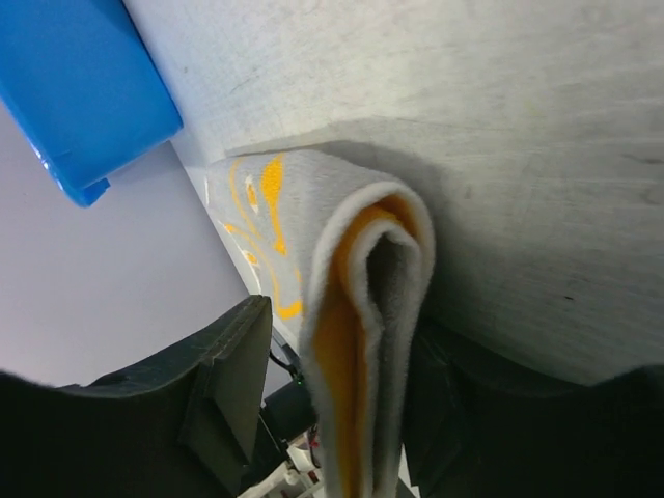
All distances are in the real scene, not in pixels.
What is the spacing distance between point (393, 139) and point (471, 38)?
37mm

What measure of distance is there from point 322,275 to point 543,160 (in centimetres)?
5.1

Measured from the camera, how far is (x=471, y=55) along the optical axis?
0.07m

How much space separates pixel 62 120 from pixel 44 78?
0.117 ft

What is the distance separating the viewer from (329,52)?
0.11m

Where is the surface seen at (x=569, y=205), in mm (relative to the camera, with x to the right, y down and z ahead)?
(40, -7, 68)

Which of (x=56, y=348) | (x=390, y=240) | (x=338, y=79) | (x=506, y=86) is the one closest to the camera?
(x=506, y=86)

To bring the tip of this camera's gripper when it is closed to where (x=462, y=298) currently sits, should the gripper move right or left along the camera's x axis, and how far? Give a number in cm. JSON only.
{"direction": "right", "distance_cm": 3.9}

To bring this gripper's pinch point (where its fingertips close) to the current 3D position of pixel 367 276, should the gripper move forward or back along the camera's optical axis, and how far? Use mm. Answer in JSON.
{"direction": "back", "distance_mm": 45}

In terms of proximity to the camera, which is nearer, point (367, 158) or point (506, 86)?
point (506, 86)

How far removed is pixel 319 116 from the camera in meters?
0.14

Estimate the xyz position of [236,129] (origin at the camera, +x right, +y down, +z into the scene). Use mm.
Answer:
(-56, -70, 243)

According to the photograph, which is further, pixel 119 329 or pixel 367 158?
pixel 119 329

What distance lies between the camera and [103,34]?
36.7 centimetres

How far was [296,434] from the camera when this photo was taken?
50.3 cm

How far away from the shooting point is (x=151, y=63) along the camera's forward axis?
396mm

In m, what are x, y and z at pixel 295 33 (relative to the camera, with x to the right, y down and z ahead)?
(-0.011, -0.065, 0.123)

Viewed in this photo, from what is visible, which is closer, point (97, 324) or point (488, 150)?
point (488, 150)

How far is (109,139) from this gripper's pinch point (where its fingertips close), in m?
0.33

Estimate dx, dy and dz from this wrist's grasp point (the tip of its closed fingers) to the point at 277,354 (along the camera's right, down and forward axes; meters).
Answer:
(-0.081, 0.153, 0.509)

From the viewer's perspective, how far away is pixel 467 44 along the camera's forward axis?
0.07m

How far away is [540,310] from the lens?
8.6 cm

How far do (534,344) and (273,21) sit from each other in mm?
123

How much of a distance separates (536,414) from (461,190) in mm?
56

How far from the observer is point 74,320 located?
0.67 m

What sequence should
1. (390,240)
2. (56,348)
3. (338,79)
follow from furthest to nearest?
(56,348)
(338,79)
(390,240)
